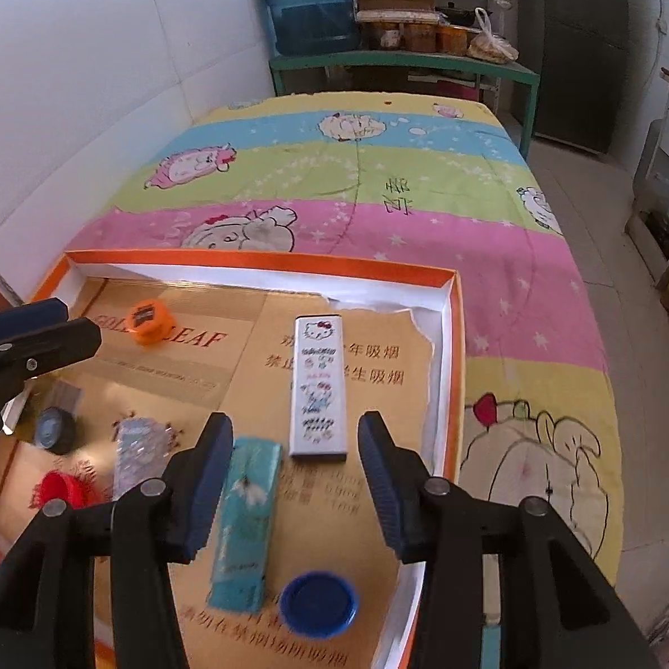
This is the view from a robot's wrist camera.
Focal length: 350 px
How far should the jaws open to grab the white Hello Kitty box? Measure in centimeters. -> 2.6 cm
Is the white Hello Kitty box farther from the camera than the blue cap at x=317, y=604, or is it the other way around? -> The white Hello Kitty box
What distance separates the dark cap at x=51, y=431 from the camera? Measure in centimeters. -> 16.4 cm
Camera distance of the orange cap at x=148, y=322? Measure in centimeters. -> 20.3 cm
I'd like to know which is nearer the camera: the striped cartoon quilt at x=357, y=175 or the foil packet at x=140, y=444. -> The foil packet
